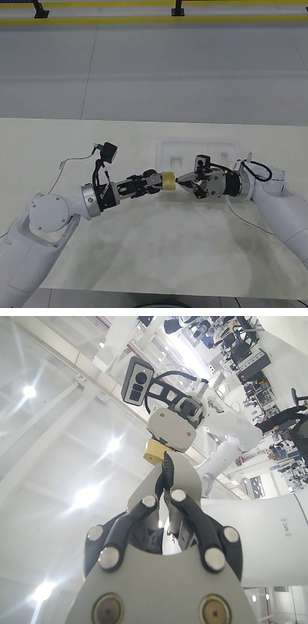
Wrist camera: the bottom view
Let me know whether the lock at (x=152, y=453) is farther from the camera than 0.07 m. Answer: Yes.
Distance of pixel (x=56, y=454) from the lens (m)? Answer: 3.84
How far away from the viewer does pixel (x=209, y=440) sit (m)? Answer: 5.47
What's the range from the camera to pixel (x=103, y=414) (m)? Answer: 4.50
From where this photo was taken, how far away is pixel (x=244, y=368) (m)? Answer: 3.17
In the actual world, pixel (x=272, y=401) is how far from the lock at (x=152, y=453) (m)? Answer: 5.04
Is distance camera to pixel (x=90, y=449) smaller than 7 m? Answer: Yes.
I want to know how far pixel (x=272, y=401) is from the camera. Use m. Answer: 3.45
